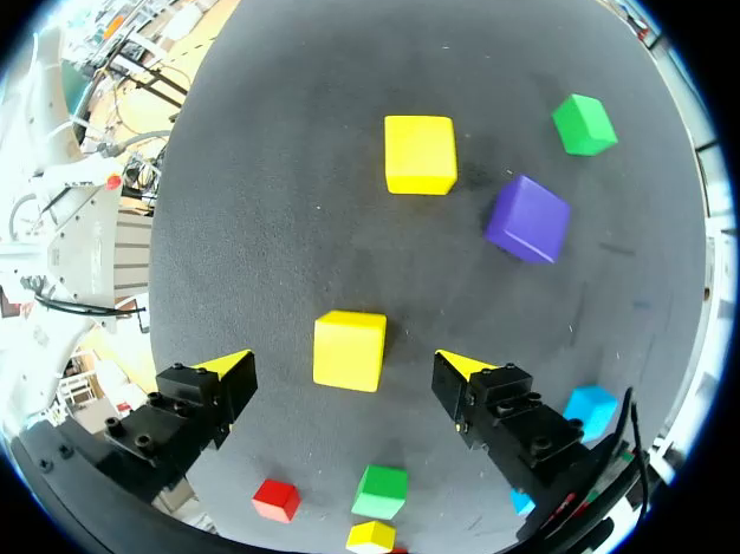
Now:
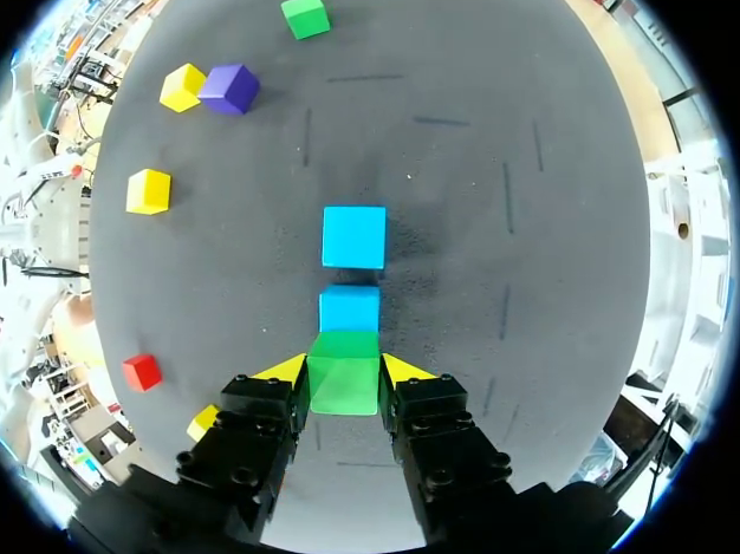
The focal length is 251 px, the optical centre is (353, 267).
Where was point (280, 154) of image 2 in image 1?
[559, 332]
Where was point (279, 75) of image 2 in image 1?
hidden
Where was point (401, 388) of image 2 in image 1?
on the gripper
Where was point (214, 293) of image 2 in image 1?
[441, 458]
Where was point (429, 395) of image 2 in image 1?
on the gripper
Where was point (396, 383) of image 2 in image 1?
on the gripper
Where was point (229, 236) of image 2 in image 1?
hidden
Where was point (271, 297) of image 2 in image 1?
hidden
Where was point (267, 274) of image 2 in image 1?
hidden
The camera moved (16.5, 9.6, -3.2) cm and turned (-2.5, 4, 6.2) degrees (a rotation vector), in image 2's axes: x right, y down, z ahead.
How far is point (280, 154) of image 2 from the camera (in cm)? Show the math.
Same point in image 1: (559, 332)
Lens distortion: too large to triangulate
Estimated depth ≈ 14.8 cm
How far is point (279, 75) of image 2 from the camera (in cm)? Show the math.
Same point in image 1: hidden, so can't triangulate
Estimated depth ≈ 14.3 cm
